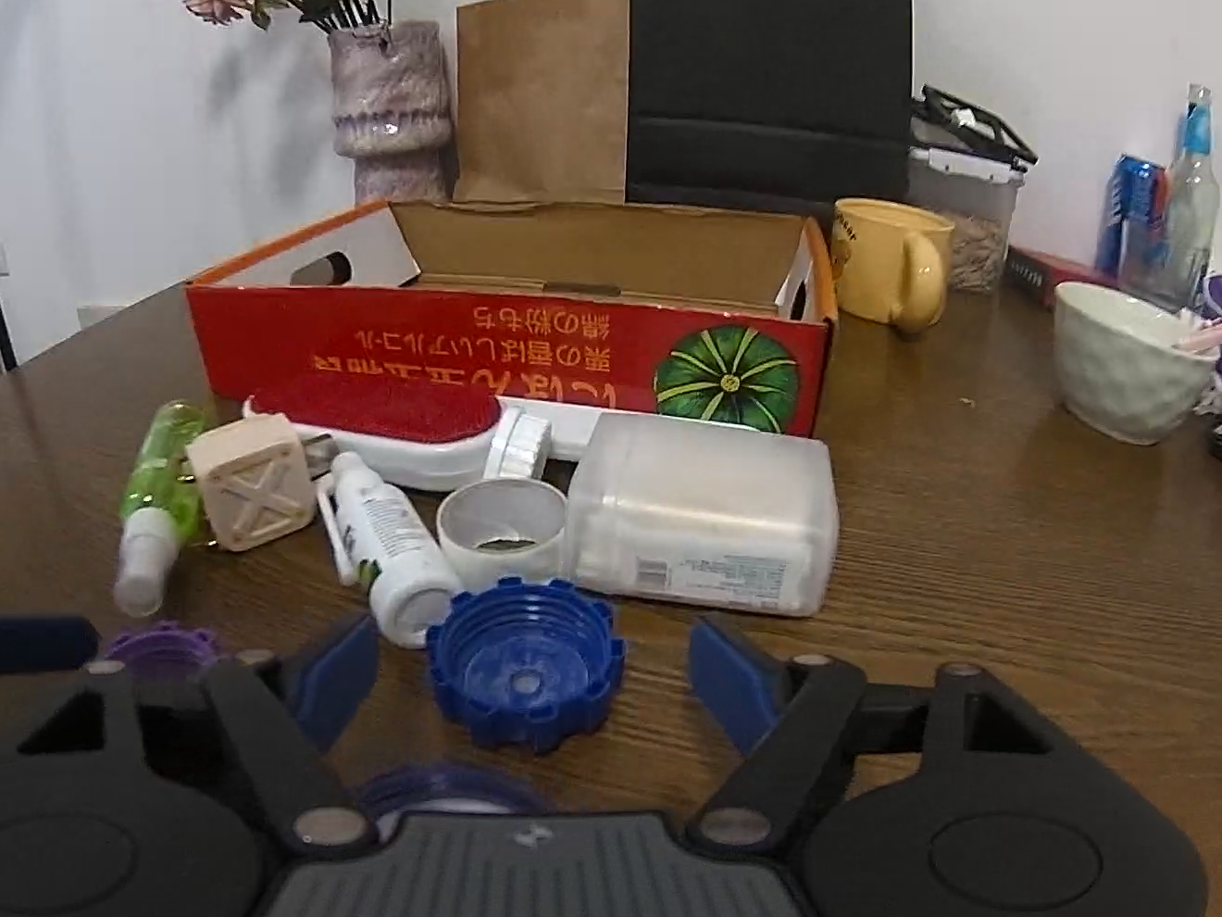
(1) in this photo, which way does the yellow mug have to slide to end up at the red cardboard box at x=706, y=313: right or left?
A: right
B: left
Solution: B
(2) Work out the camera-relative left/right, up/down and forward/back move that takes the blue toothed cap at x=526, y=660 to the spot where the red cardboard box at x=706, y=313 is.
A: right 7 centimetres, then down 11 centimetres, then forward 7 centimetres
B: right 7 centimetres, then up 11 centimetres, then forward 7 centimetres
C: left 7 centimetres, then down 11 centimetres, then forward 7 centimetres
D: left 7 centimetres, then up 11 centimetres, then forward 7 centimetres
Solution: B
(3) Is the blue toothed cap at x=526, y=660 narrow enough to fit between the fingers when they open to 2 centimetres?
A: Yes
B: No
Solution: B
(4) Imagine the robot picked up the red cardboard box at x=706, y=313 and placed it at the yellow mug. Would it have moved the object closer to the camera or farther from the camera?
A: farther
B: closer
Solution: A
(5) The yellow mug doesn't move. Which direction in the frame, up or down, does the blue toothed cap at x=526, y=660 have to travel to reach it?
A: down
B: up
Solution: B
